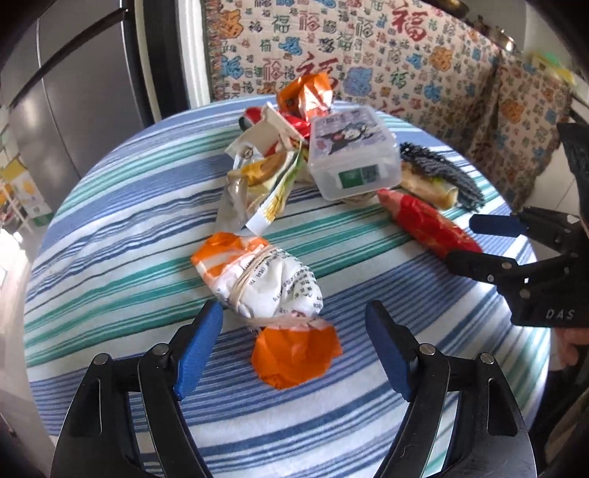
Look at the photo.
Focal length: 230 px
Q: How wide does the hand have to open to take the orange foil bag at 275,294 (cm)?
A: 4.1 cm
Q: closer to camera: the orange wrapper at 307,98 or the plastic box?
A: the plastic box
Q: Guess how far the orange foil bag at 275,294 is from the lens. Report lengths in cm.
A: 10.6 cm
